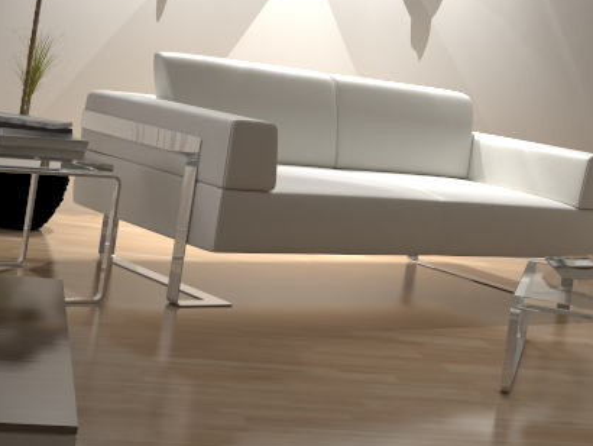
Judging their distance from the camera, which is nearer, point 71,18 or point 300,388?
point 300,388

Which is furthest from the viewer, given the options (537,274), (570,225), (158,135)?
(570,225)

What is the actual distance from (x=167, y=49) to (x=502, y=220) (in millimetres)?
1832

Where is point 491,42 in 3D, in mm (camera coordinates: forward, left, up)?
(5790, -899, 833)

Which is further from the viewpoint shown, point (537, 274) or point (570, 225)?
point (570, 225)

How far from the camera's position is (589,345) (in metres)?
4.07

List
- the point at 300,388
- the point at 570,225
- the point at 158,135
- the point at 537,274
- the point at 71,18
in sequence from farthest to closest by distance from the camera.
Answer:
the point at 71,18 > the point at 570,225 > the point at 158,135 > the point at 537,274 > the point at 300,388

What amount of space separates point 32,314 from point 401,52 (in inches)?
126

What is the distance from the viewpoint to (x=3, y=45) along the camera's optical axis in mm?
5383

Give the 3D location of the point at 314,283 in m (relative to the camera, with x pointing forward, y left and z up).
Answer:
(4.58, -0.07, -0.21)

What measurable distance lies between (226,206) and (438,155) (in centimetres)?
151

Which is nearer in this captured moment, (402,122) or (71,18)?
(402,122)

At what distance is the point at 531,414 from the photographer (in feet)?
10.2

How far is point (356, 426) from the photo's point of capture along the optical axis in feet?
9.33

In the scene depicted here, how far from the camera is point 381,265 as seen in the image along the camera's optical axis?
5.18 m

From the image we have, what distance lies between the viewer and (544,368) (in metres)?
3.65

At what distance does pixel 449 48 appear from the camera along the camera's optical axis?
227 inches

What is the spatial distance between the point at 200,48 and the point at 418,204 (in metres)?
1.73

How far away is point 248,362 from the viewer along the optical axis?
10.8ft

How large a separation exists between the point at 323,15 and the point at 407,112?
0.90 m

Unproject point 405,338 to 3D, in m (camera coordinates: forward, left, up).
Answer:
(3.83, -0.33, -0.34)

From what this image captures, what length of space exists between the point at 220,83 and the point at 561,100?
2124mm

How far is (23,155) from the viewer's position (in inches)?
143
